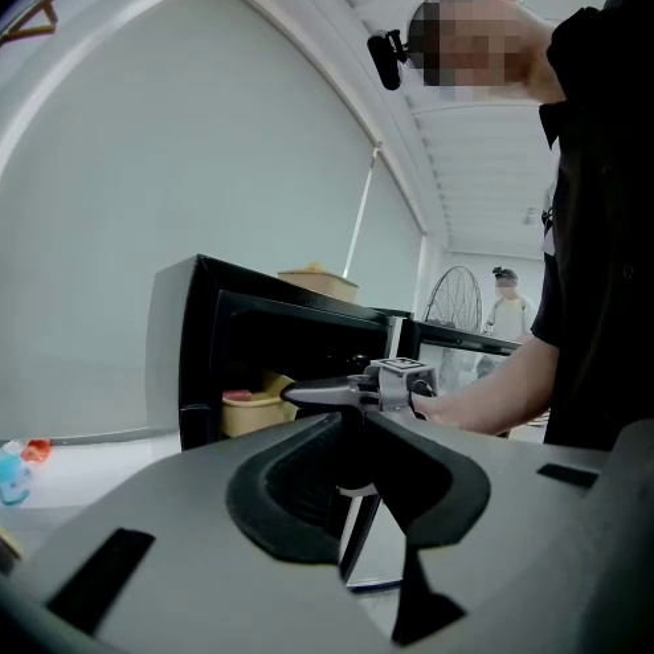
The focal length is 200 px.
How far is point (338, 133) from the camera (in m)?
1.049
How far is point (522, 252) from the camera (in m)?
2.813
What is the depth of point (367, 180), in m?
1.424
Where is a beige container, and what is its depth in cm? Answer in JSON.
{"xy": [314, 278], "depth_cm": 32.2}
